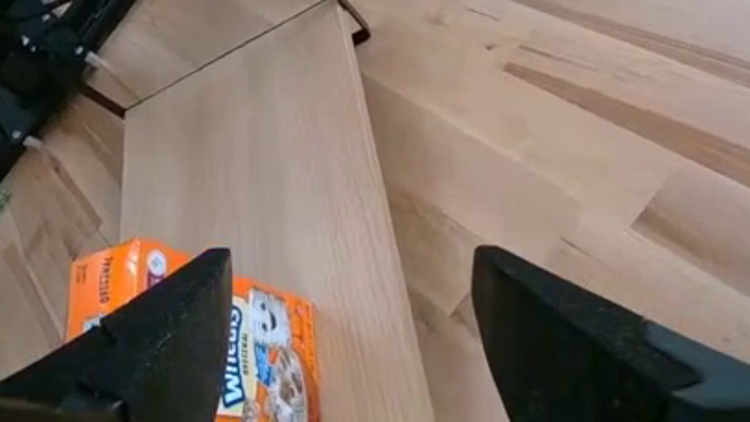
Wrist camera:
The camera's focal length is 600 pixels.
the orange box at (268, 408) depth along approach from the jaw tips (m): 0.108
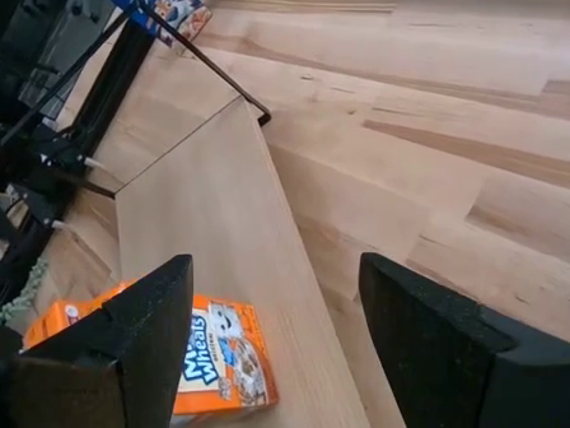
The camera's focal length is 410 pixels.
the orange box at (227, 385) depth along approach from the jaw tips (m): 0.102
